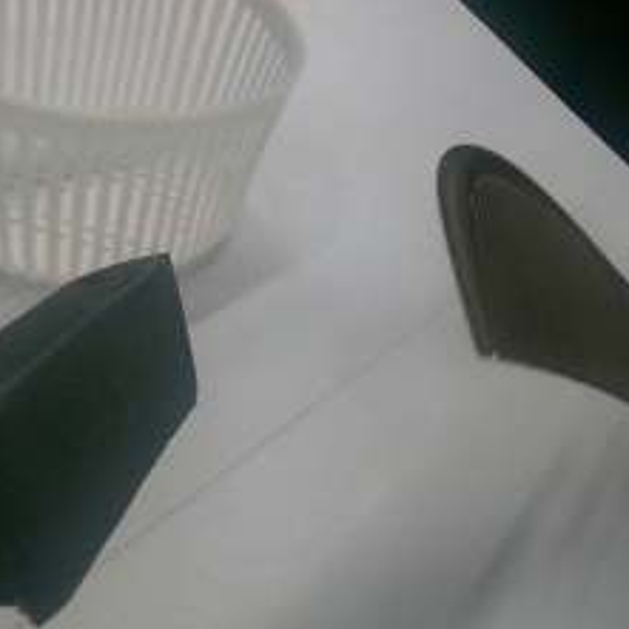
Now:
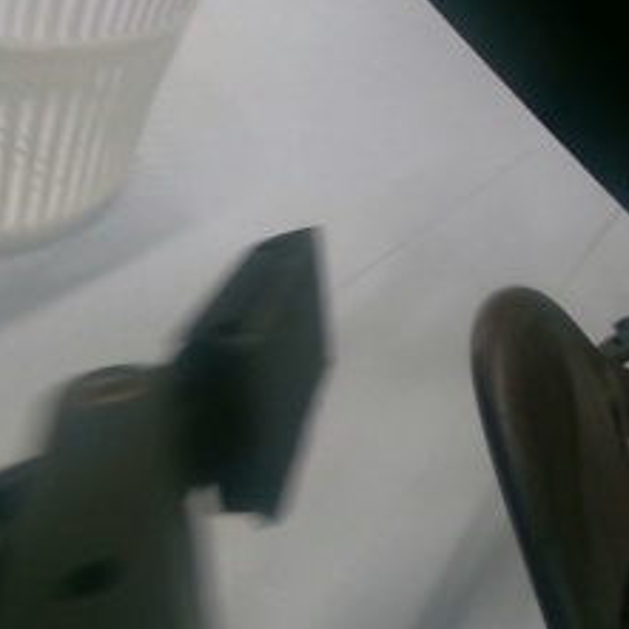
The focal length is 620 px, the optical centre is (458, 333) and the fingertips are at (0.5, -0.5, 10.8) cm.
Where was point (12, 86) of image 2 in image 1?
[150, 151]
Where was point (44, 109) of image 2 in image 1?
[173, 169]
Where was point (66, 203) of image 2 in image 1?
[186, 248]
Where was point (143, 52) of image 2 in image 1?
[253, 115]
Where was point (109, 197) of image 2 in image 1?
[221, 242]
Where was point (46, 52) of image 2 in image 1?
[176, 121]
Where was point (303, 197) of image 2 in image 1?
[390, 235]
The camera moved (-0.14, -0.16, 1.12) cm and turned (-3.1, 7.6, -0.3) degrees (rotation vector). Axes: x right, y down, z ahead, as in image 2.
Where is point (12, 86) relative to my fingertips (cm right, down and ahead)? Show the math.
Same point in image 1: (150, 151)
Lens distortion: small
Without the rotation = (150, 151) rotated by (3.1, -7.6, 0.3) degrees = (34, 95)
Disparity in x = 34 - 12 = 22 px
Pixels from centre = 34 - 458 = -424 px
Depth = (focal length × move right - pixels from centre × move ahead) / disparity = (620 × (-0.14) - (-424) × 1.12) / 22 = (-86.8 - (-474.88)) / 22 = 388.08 / 22 = 17.6 cm
Right of the camera ≈ -12.8 cm
Down from the camera ≈ -7.1 cm
Offset = (right, down, depth) - fingertips = (-12.8, -7.1, 17.6) - (0.5, -0.5, 10.8) = (-13.3, -6.6, 6.8) cm
Would the fingertips close on that exact spot? no
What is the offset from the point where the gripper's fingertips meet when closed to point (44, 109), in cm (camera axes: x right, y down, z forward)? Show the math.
Same point in image 1: (173, 169)
Lens distortion: small, but the shift is too small to rely on once the turn is undone
Estimated depth ≈ 18.2 cm
Right of the camera ≈ -12.3 cm
Down from the camera ≈ -6.7 cm
Offset = (right, down, depth) - fingertips = (-12.3, -6.7, 18.2) - (0.5, -0.5, 10.8) = (-12.8, -6.2, 7.4) cm
Would the fingertips close on that exact spot? no
